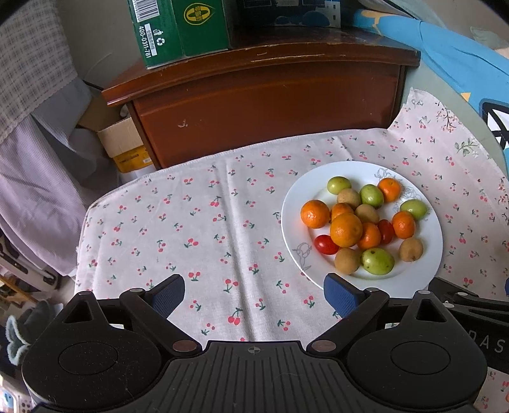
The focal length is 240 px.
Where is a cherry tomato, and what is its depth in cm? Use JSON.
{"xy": [324, 244], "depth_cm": 23.8}
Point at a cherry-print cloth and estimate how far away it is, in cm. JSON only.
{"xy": [204, 220], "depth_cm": 30.1}
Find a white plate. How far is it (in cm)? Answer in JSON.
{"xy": [407, 277], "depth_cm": 21.0}
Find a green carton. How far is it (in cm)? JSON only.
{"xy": [172, 30], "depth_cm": 20.6}
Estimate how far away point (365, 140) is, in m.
0.360
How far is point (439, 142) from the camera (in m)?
0.276
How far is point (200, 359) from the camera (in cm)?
5.4
